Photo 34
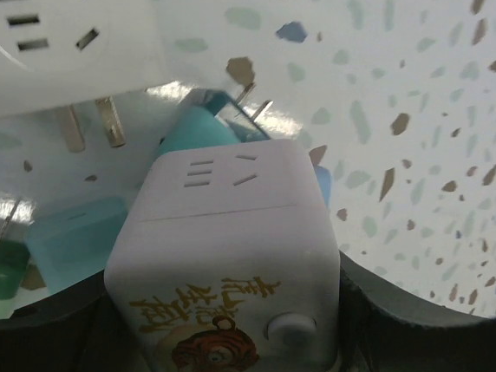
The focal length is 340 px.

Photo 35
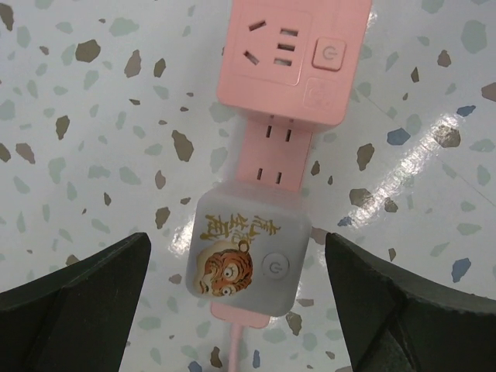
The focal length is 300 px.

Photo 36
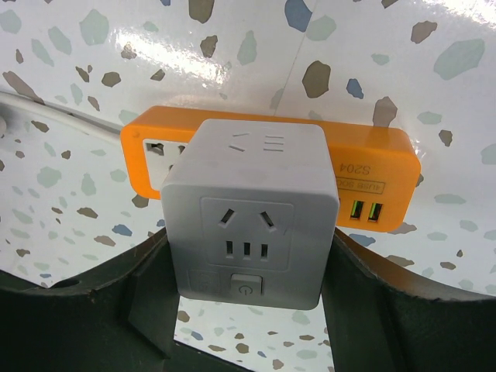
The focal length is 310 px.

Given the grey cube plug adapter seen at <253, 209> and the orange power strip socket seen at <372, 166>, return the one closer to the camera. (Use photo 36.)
the grey cube plug adapter

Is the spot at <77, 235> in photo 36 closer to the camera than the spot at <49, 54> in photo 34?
no

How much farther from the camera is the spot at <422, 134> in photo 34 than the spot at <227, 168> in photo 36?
15.1 cm

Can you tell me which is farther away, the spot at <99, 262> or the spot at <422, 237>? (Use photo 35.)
the spot at <422, 237>

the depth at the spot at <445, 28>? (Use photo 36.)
13.7 cm

